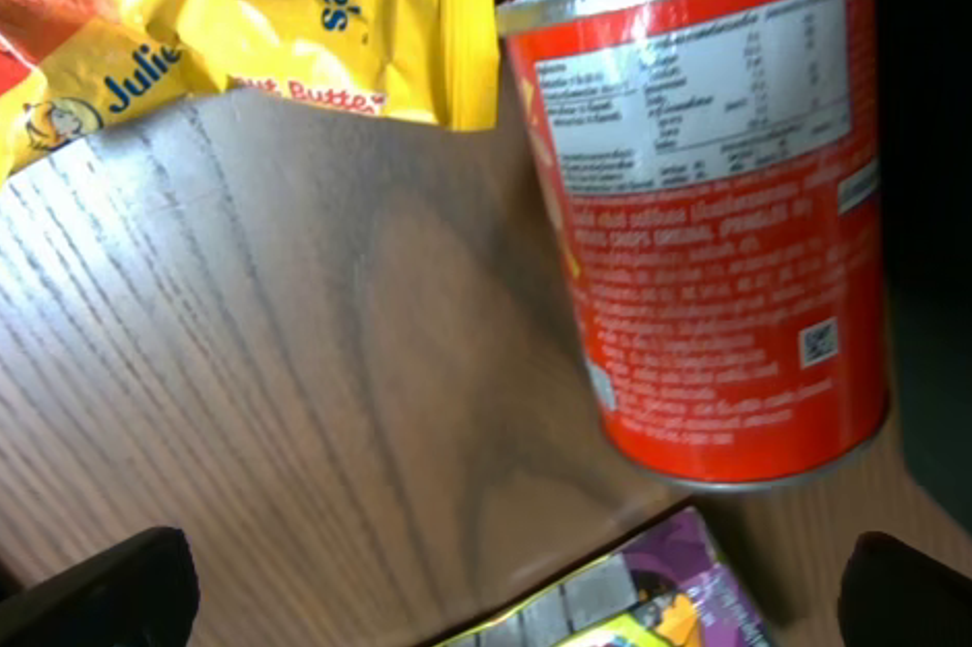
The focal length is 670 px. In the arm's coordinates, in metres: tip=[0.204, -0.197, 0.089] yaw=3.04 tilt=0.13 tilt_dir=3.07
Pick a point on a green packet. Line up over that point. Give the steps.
Green packet: at (638, 631)
Where the gripper would land: (463, 292)
Error right in the image ≈ 0.049 m
Error up in the image ≈ -0.101 m
Image right, in the arm's axes = (cos(yaw), sin(yaw)) = (cos(3.04), sin(3.04)) = (-0.995, 0.101)
Image up, in the arm's axes = (-sin(yaw), cos(yaw)) = (-0.101, -0.995)
Move = error right · image right + error up · image up = 0.049 · (-0.995, 0.101) + (-0.101) · (-0.101, -0.995) = (-0.039, 0.105) m
New position = tip + move = (0.204, -0.197) + (-0.039, 0.105) = (0.165, -0.092) m
Length of the move = √((-0.039)² + 0.105²) = 0.112 m
Lined up to begin with (within 0.02 m)? 0.112 ≥ 0.02, so no
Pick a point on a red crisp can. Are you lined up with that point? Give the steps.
Red crisp can: at (693, 58)
Where the gripper would land: (463, 292)
Error right in the image ≈ 0.034 m
Error up in the image ≈ 0.065 m
Image right, in the arm's axes = (cos(yaw), sin(yaw)) = (cos(3.04), sin(3.04)) = (-0.995, 0.101)
Image up, in the arm's axes = (-sin(yaw), cos(yaw)) = (-0.101, -0.995)
Move = error right · image right + error up · image up = 0.034 · (-0.995, 0.101) + 0.065 · (-0.101, -0.995) = (-0.040, -0.061) m
New position = tip + move = (0.204, -0.197) + (-0.040, -0.061) = (0.164, -0.258) m
Length of the move = √((-0.040)² + (-0.061)²) = 0.073 m
Lined up (within 0.02 m)? 0.073 ≥ 0.02, so no
